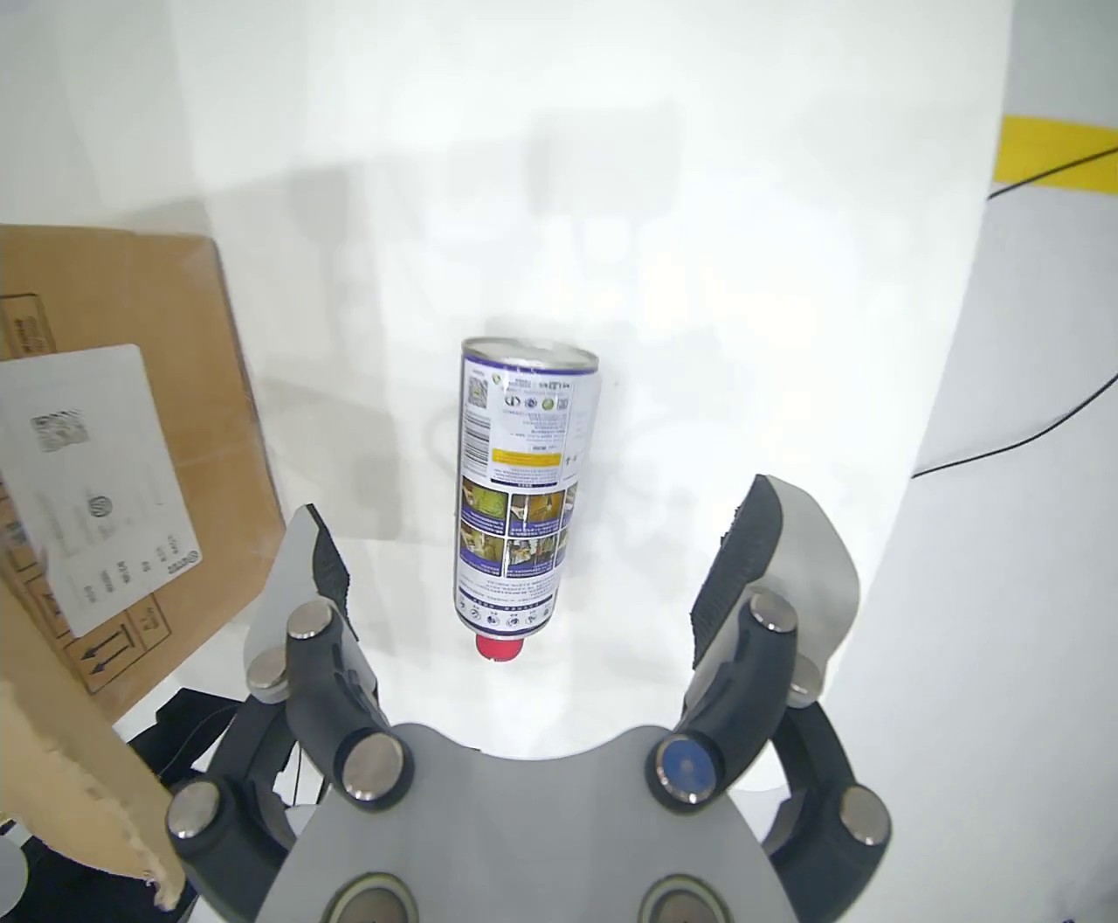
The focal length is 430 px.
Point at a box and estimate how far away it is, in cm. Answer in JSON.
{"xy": [176, 270], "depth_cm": 22.5}
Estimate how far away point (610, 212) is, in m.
0.206
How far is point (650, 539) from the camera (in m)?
0.271
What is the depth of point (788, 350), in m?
0.216
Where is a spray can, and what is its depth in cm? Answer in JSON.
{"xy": [529, 395], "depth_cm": 18.1}
